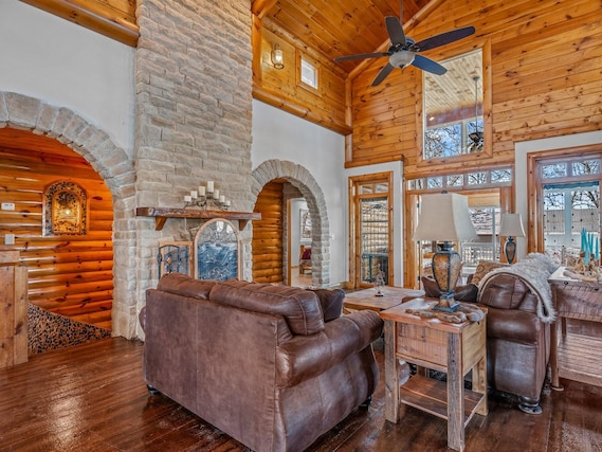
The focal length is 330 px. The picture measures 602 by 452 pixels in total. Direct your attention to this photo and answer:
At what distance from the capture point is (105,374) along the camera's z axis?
9.88 ft

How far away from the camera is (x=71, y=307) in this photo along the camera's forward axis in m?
5.79

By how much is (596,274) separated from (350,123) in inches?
226

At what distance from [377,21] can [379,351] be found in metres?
5.97

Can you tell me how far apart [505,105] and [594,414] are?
4886 mm

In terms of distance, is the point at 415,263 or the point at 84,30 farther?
the point at 415,263

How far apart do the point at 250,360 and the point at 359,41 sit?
6.72 meters

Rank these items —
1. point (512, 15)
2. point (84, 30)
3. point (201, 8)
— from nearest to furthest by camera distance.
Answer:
point (84, 30) → point (201, 8) → point (512, 15)

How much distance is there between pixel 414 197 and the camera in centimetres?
654

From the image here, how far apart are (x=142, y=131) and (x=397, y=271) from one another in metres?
5.06

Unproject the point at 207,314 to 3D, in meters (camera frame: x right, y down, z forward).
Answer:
(-0.57, 0.55, 2.07)

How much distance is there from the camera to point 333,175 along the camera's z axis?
23.8 ft

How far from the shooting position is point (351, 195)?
7.38 metres

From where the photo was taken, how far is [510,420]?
2112mm

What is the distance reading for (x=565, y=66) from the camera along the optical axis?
4892mm

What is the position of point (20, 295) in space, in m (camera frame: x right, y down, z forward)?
(-2.73, 0.68, 3.35)

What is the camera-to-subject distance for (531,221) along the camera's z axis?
5.12 metres

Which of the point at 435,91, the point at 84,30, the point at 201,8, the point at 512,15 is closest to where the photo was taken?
the point at 84,30

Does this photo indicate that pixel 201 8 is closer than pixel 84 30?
No

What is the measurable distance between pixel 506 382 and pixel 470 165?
14.5 feet

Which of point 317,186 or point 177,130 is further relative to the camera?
point 317,186

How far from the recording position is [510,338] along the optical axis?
2235mm

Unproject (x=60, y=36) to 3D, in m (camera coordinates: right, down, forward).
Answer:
(-2.50, -1.98, 3.56)
